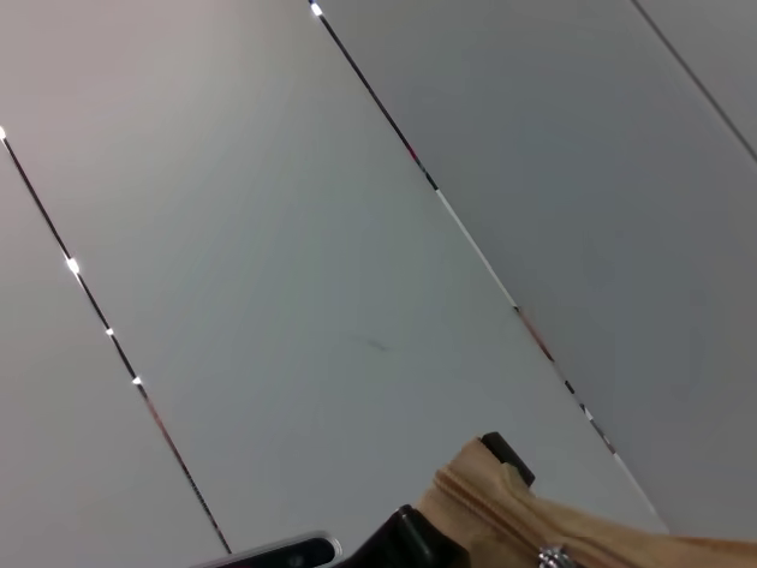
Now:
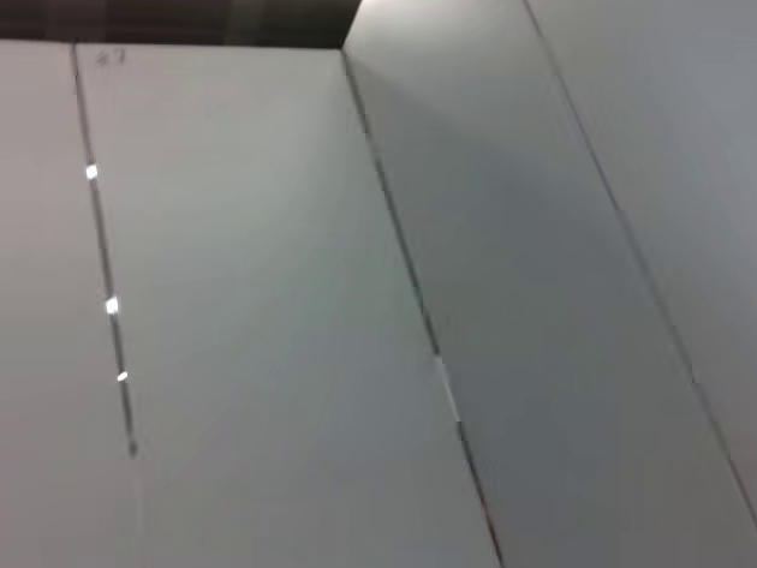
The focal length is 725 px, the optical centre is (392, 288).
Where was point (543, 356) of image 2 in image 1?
[543, 153]
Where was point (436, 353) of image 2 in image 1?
[436, 189]
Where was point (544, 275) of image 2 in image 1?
[516, 58]
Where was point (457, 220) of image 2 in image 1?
[401, 29]
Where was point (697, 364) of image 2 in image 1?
[721, 101]
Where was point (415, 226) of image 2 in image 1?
[360, 54]
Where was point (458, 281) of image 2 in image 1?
[426, 101]
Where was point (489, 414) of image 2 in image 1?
[506, 236]
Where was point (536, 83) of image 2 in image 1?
out of view
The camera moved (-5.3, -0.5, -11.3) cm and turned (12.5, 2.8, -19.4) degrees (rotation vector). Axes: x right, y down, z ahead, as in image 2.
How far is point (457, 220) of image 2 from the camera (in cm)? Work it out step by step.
Same point in image 1: (401, 29)
Lens distortion: small
With the camera's turn undone = (401, 29) rotated by (-12.5, -2.8, 19.4) degrees = (422, 205)
Shift in x = 422 − 457 = -35 px
Pixels from centre = 422 − 392 = 30 px
Depth = (focal length × move right − pixels from centre × move ahead) / shift = (725 × (-5.3) − 30 × (-11.3)) / (-35) = (-3842.5 − (-339)) / (-35) = -3503.5 / (-35) = 100.1 cm
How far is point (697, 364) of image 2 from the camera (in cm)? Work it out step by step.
Same point in image 1: (721, 101)
Lens distortion: small
With the camera's turn undone = (721, 101) rotated by (-12.5, -2.8, 19.4) degrees = (691, 371)
Shift in y = 371 − 364 = 7 px, too small to triangulate
Estimated depth ≈ 68.9 cm
